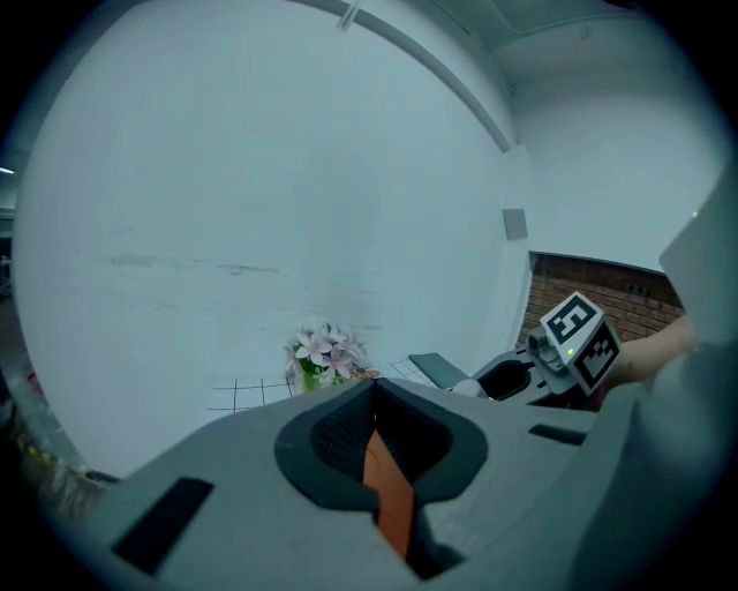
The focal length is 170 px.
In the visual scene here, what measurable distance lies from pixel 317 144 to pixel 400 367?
73.1 cm

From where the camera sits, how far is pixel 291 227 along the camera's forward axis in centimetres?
37.8

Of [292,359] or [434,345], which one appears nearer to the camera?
[292,359]

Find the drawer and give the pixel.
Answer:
[389,491]

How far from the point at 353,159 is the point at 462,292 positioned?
28.90 inches

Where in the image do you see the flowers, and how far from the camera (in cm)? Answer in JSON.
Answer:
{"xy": [326, 351], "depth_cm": 31.1}

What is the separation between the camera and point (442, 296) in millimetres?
715

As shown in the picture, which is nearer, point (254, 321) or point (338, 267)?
point (254, 321)

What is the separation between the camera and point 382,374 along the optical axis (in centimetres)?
53.8

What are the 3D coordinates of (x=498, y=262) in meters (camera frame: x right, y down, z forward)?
(0.843, -0.208, 0.983)

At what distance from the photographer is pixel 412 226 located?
0.56 metres

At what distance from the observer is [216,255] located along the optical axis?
0.994 feet

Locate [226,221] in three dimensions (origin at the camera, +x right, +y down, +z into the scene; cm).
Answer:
(-31.1, -15.9, 30.0)

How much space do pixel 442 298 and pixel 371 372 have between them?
424 millimetres

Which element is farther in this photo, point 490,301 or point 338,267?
point 490,301

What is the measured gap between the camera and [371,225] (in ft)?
1.59

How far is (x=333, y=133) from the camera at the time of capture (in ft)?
1.20

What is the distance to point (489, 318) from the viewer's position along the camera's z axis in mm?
1051

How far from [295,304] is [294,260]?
0.11 metres
